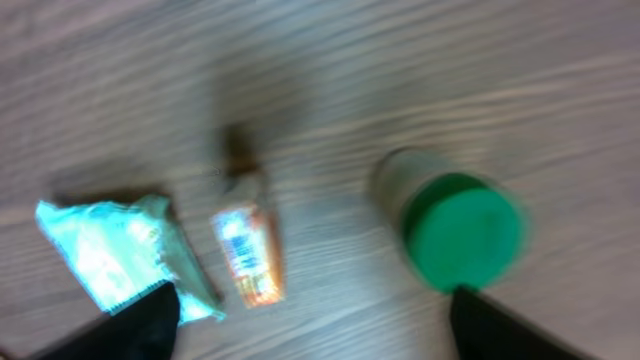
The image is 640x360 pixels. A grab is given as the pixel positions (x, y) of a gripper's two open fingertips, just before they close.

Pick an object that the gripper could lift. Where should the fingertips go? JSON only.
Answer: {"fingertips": [[220, 242], [288, 224]]}

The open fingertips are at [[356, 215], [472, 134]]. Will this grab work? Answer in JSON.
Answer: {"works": false, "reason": "slips"}

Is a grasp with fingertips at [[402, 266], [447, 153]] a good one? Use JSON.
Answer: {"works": true}

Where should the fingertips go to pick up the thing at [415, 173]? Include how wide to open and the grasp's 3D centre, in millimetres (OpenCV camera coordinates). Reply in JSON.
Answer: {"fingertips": [[391, 265], [492, 165]], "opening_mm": 86, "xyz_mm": [76, 24, 200]}

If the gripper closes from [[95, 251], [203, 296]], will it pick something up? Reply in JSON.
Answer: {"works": false, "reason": "too_narrow"}

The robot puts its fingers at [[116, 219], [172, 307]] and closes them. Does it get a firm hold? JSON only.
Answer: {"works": false, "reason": "finger_hits_object"}

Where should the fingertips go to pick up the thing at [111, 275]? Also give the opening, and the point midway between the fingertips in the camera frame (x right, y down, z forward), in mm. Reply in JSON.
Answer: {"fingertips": [[126, 184], [138, 295]], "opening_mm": 90, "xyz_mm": [-130, 46, 227]}

